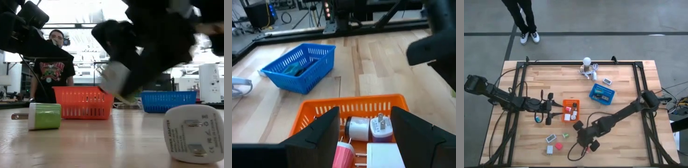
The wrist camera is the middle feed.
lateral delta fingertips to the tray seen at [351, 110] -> left by 1.2 cm
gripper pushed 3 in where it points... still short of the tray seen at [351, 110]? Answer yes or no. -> yes
